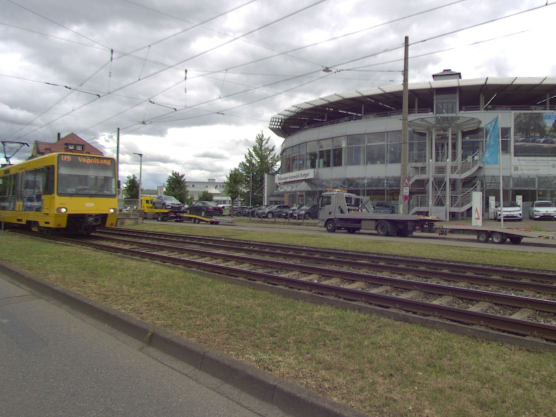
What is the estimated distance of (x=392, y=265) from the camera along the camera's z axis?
39.8 feet

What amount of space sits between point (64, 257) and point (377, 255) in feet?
29.6

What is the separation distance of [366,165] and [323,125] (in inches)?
651

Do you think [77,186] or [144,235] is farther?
[144,235]

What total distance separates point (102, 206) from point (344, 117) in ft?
128

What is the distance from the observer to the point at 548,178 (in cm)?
3770

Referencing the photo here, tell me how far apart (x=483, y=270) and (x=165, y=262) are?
8008mm

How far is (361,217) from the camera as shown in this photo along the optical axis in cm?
2620

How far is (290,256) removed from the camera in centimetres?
1520

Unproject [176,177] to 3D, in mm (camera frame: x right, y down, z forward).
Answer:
(-12701, -3845, 59123)

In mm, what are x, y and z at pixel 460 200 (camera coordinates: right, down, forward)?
(14894, -641, 35413)

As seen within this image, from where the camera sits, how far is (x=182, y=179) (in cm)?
5913

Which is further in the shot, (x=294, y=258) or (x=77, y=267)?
(x=294, y=258)

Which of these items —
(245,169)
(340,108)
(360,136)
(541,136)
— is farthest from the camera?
(245,169)

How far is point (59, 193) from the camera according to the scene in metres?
21.0

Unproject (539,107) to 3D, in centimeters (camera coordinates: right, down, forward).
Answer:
(2398, -899, 3881)

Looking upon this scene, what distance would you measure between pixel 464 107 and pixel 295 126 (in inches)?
898

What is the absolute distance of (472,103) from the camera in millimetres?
45677

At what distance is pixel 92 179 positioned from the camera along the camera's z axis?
2076 centimetres

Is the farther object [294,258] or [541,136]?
[541,136]

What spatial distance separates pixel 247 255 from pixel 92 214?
29.2 ft

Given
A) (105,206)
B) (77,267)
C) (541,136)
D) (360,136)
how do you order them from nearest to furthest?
(77,267) → (105,206) → (541,136) → (360,136)

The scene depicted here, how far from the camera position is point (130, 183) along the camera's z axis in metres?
68.6
